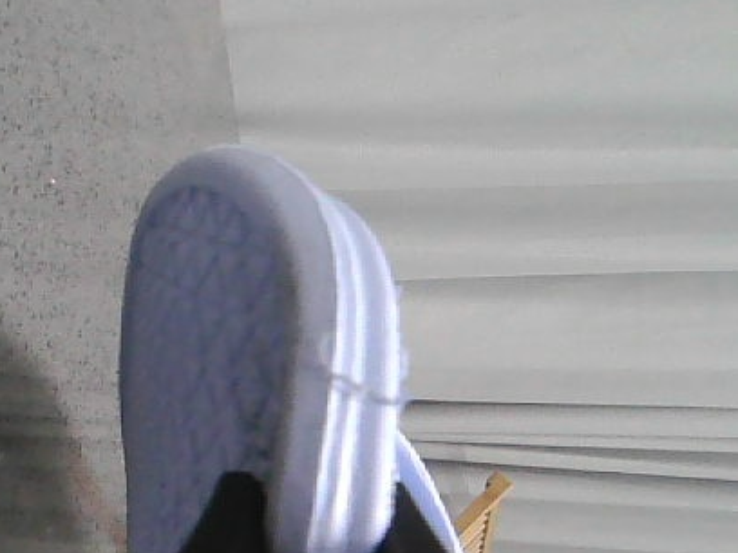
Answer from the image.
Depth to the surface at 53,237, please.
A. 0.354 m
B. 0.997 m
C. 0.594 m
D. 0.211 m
A. 0.354 m
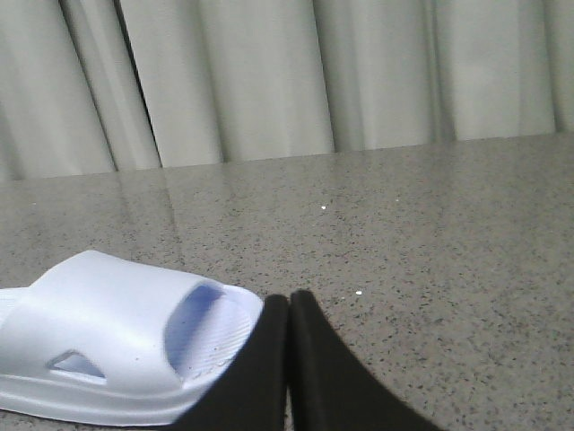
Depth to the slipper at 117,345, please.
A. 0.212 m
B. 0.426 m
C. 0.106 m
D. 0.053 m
A. 0.212 m
